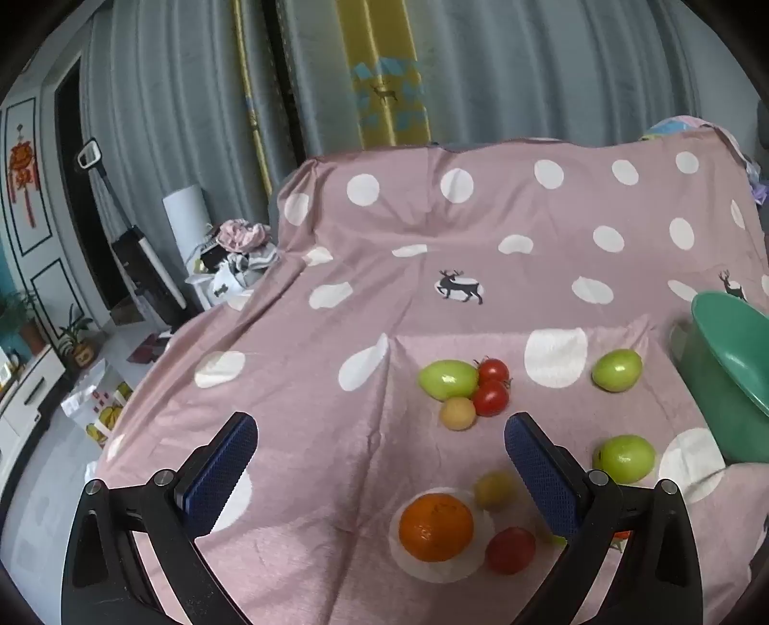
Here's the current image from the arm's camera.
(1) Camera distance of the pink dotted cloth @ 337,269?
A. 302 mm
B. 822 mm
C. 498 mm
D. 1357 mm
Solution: C
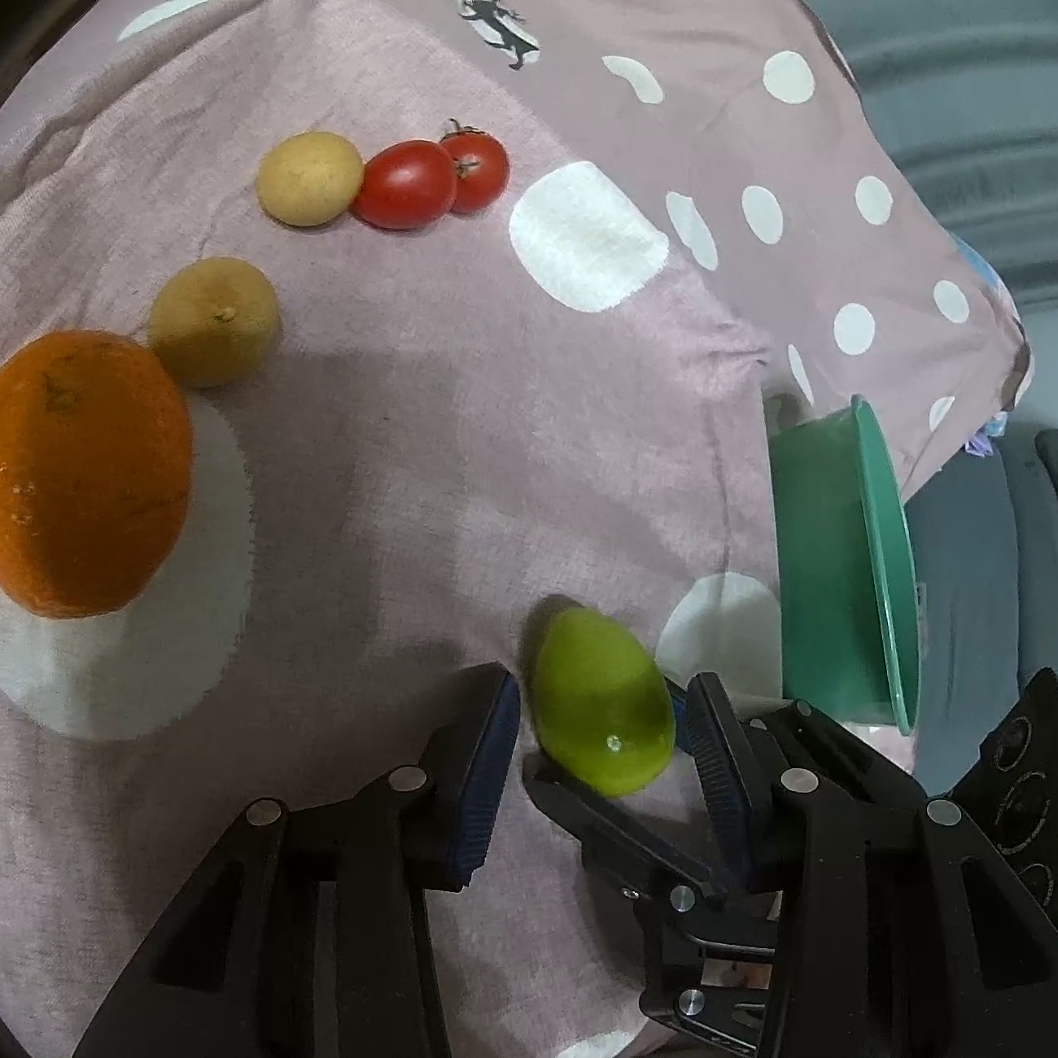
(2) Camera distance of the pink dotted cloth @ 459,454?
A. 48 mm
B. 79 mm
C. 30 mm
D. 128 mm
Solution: D
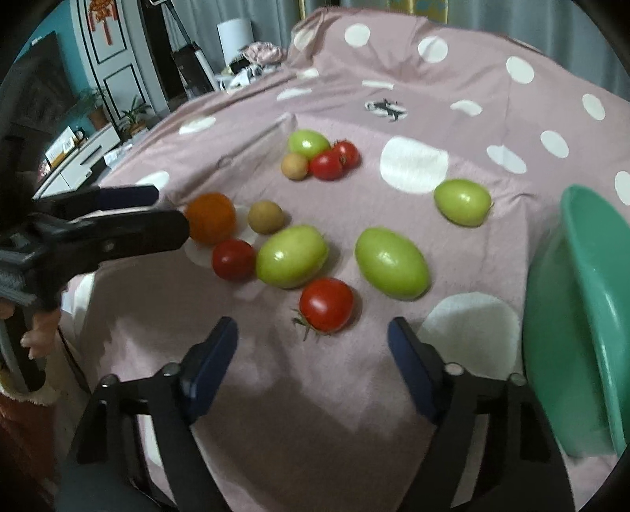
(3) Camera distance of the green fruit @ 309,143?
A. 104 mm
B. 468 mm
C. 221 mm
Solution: C
